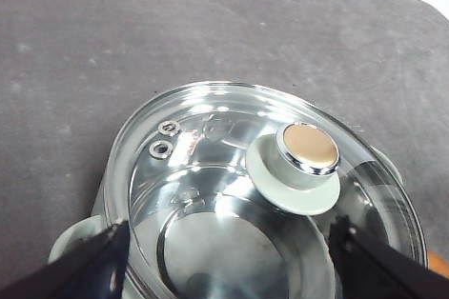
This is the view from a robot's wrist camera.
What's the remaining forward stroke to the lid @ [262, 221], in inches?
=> roughly 10.6 in
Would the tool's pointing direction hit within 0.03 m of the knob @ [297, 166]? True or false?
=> false
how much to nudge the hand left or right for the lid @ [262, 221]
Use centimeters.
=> right: 3.2 cm
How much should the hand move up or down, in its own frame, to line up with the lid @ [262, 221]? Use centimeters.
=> down: 15.5 cm
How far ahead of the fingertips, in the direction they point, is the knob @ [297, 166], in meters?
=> roughly 0.131 m
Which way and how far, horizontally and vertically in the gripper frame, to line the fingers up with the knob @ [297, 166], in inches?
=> right: 1.6 in and down: 1.3 in
